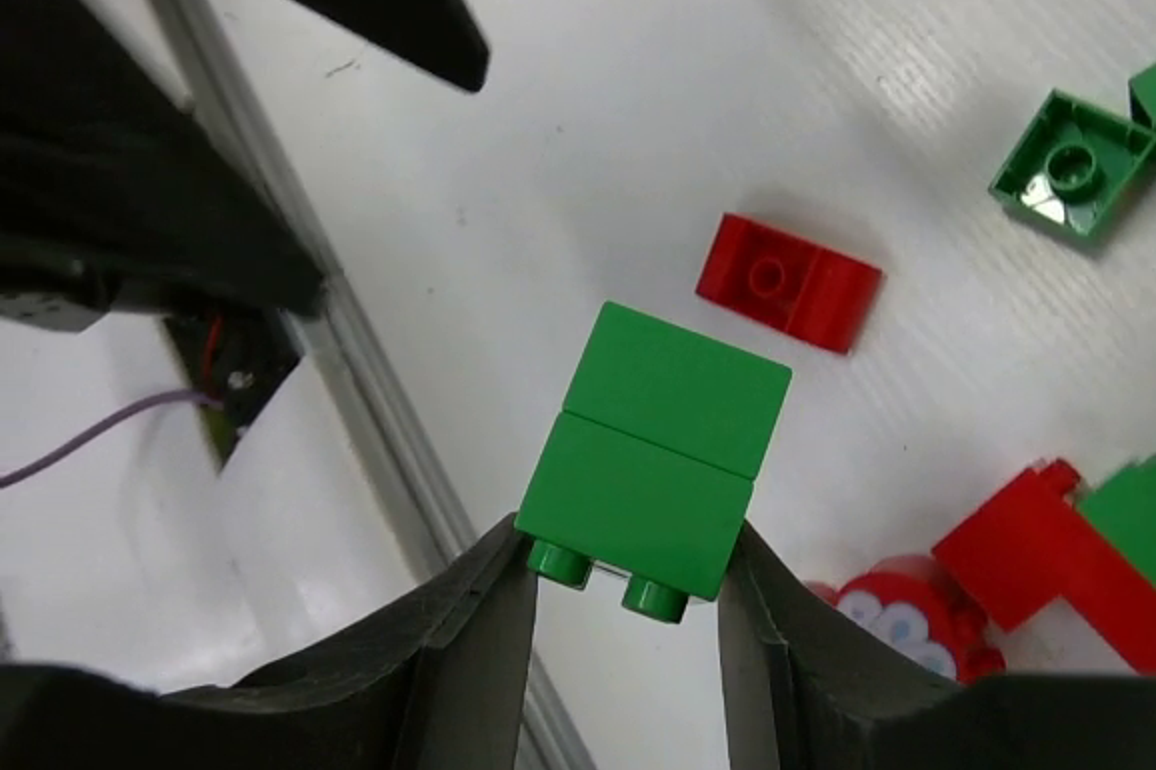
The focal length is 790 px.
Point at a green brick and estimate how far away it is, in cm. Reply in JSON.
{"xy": [655, 381], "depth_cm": 12.0}
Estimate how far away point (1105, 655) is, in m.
0.237
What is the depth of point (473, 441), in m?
0.376
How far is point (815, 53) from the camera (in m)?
0.277
